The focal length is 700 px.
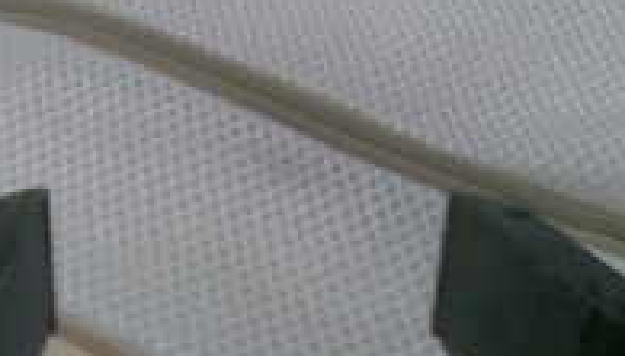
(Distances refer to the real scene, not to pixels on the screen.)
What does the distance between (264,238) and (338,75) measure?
2.04 inches

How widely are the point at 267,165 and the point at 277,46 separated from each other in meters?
0.037

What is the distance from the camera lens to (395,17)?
0.688 ft

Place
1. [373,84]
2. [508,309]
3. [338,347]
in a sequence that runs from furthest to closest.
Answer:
[373,84] > [338,347] > [508,309]

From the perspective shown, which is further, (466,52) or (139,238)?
(466,52)

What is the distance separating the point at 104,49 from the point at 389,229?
0.318ft

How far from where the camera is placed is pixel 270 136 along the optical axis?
0.615ft

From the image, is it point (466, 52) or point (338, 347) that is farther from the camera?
point (466, 52)

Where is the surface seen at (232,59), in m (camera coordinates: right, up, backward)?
(-0.023, 0.033, -0.196)

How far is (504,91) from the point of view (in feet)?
0.656

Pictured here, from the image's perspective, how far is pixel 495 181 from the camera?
0.186 m

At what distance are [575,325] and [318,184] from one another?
10.7 cm

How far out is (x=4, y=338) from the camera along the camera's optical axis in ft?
0.241

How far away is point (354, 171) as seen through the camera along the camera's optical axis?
184mm

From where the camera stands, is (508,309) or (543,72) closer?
(508,309)

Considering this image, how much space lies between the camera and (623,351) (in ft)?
0.246

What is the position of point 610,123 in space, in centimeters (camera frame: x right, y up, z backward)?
(7.5, 1.4, -19.7)

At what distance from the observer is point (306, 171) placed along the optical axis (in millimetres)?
183

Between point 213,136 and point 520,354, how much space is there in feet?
0.383

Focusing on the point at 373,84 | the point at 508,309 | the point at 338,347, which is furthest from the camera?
the point at 373,84

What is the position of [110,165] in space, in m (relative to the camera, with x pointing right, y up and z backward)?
(-0.054, 0.004, -0.182)

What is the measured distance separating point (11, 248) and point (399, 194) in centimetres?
11.8

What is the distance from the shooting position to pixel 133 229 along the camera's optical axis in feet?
0.570
